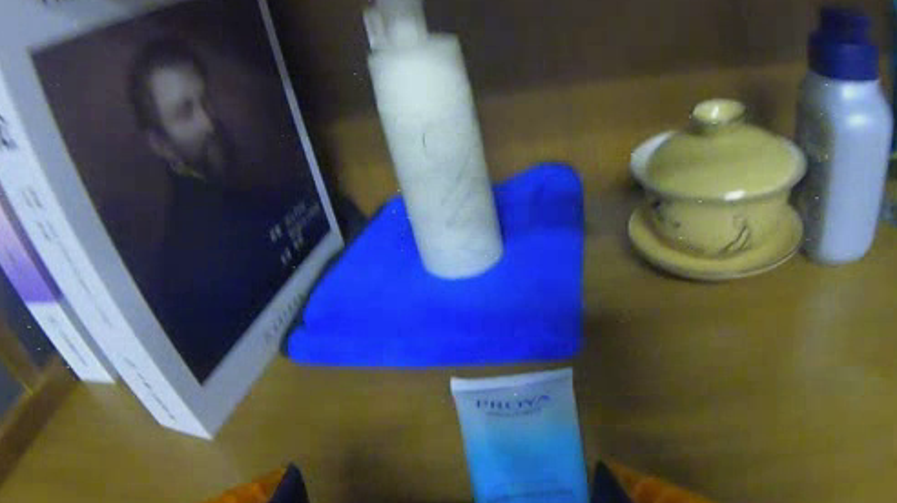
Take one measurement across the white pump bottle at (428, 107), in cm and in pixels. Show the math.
True size ≈ 4.0 cm
Edges: (381, 119), (471, 97)
Size in pixels = sqrt((471 - 381)^2 + (119 - 97)^2) = 93 px
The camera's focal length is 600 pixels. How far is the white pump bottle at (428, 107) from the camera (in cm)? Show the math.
Distance = focal length * true size / size in pixels = 600 * 4.0 / 93 = 25.8 cm
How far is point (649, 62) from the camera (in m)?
0.329
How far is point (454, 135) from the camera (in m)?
0.255
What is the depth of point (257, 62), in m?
0.275
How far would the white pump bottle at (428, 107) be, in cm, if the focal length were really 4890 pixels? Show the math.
Distance = focal length * true size / size in pixels = 4890 * 4.0 / 93 = 210.3 cm
